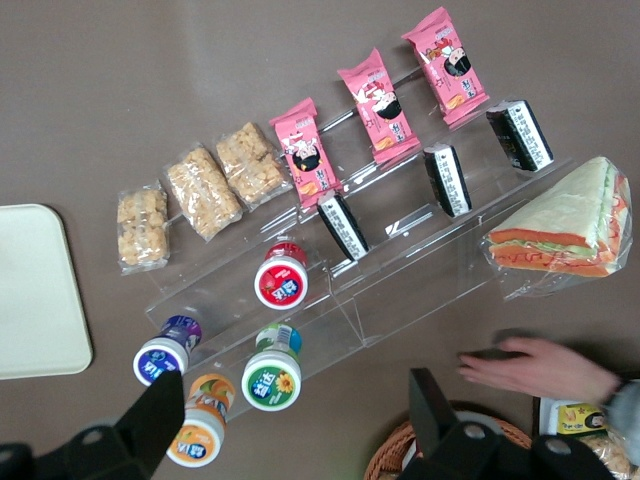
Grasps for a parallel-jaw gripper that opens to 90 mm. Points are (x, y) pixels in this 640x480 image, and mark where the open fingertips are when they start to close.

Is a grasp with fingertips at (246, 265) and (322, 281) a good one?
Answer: Yes

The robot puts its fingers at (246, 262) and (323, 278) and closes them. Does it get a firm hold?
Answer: Yes

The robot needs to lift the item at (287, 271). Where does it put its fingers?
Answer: [[250, 266], [316, 285]]

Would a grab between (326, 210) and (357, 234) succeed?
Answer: No

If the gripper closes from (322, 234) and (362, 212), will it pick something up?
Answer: Yes

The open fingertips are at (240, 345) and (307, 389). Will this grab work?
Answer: Yes

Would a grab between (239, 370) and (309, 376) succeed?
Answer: Yes

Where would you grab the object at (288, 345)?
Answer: [[237, 361], [312, 375]]

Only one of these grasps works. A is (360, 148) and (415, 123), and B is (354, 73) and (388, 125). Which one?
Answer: A

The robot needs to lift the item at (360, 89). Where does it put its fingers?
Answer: [[352, 125], [402, 101]]

